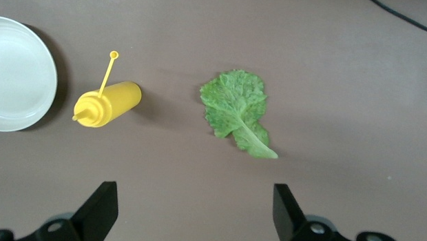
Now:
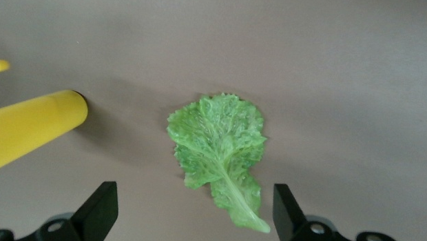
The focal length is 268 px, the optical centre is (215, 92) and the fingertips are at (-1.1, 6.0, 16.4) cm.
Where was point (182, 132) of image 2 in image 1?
[211, 98]
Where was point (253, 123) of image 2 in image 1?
[257, 87]
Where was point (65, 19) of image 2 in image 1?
[122, 33]
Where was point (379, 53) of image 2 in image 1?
[331, 31]
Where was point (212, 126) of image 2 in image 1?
[230, 92]
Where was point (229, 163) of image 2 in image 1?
[244, 116]
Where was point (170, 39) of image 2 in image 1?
[195, 38]
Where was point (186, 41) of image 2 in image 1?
[205, 38]
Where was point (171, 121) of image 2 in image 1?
[202, 92]
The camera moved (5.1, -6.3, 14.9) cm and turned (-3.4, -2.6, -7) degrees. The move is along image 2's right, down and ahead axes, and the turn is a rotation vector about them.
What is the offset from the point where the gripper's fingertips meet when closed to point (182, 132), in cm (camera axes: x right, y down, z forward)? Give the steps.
Match in image 1: (211, 98)
Lens distortion: small
Without the rotation = (211, 98) rotated by (3.4, 2.6, 7) degrees = (223, 82)
Shift in y = 82 − 132 = -50 px
Pixels from centre = 82 − 92 = -10 px
Depth = (focal length × move down − pixels from centre × move ahead) ÷ shift = (268 × (-6.3) − (-10) × 14.9) ÷ (-50) = (-1688.4 − (-149)) ÷ (-50) = -1539.4 ÷ (-50) = 30.8 cm
Right of the camera = (x − centre x) × depth ÷ focal length = (182 − 215) × 30.8 ÷ 268 = -3.8 cm
Down from the camera = (y − centre y) × depth ÷ focal length = (132 − 92) × 30.8 ÷ 268 = 4.6 cm
From the fingertips = (right, down, depth) − fingertips = (-3.8, 4.6, 30.8) − (-1.1, 6.0, 16.4) = (-2.7, -1.4, 14.4) cm
Between the fingers? no
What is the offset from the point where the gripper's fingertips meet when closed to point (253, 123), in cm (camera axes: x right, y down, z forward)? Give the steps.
Match in image 1: (257, 87)
Lens distortion: small
Without the rotation = (257, 87) rotated by (3.4, 2.6, 7) degrees = (271, 77)
Shift in y = 77 − 123 = -46 px
Pixels from centre = 77 − 92 = -15 px
Depth = (focal length × move down − pixels from centre × move ahead) ÷ shift = (268 × (-6.3) − (-15) × 14.9) ÷ (-46) = (-1688.4 − (-223.5)) ÷ (-46) = -1464.9 ÷ (-46) = 31.8 cm
Right of the camera = (x − centre x) × depth ÷ focal length = (253 − 215) × 31.8 ÷ 268 = 4.5 cm
Down from the camera = (y − centre y) × depth ÷ focal length = (123 − 92) × 31.8 ÷ 268 = 3.7 cm
From the fingertips = (right, down, depth) − fingertips = (4.5, 3.7, 31.8) − (-1.1, 6.0, 16.4) = (5.6, -2.3, 15.4) cm
Between the fingers? no
